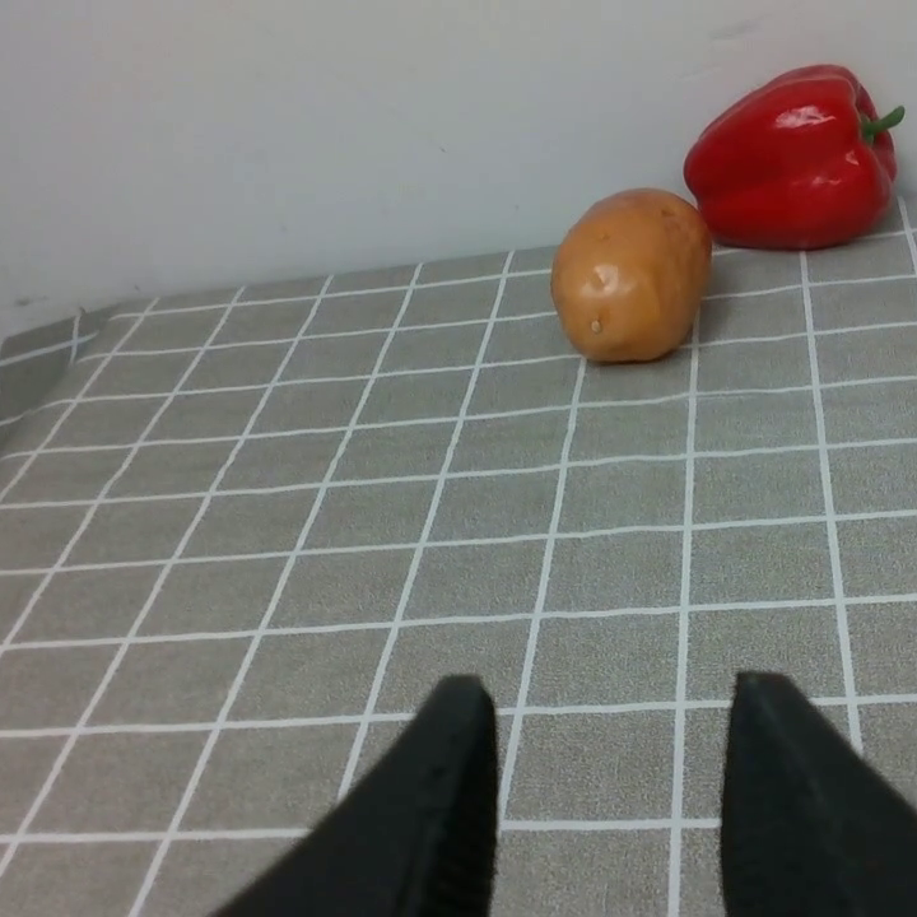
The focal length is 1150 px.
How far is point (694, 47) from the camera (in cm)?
51.8
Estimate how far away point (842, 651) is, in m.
0.331
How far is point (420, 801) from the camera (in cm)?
8.8
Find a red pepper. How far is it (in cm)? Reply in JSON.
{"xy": [792, 157], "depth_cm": 49.0}
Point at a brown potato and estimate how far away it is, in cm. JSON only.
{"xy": [634, 250], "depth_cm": 44.4}
